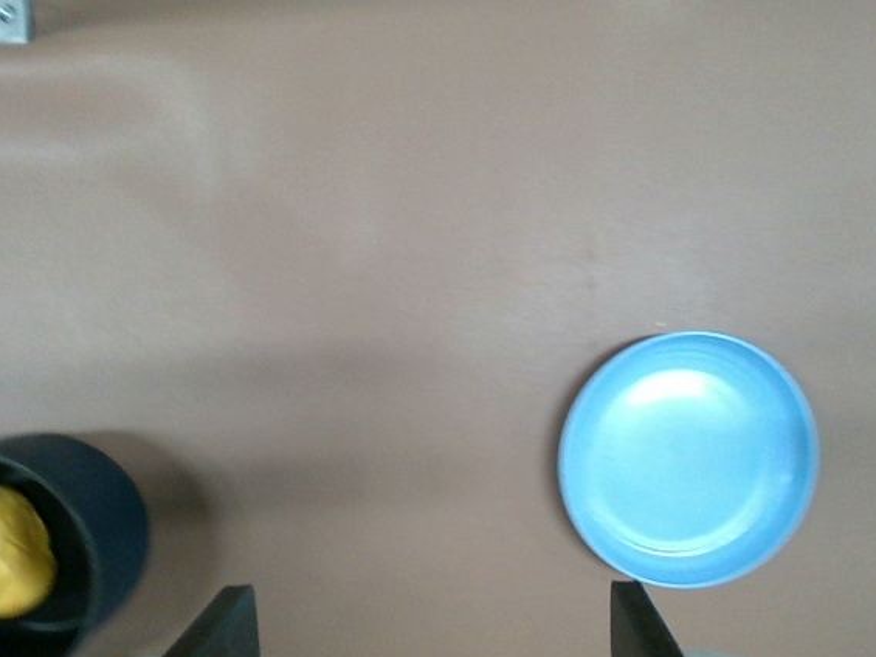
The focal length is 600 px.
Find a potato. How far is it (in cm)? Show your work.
Location: (5, 549)
Endpoints: (15, 491), (15, 617)
Size in pixels = 617 − 491 = 126 px
Real size ≈ 8.9 cm
Distance = focal length × real size ÷ size in pixels = 600 × 8.9 ÷ 126 = 42.4 cm
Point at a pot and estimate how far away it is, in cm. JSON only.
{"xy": [90, 519], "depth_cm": 38.7}
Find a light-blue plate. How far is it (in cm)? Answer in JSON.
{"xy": [687, 459], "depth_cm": 46.8}
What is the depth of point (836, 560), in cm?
48.5
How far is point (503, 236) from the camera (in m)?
0.456
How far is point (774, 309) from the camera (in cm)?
46.9
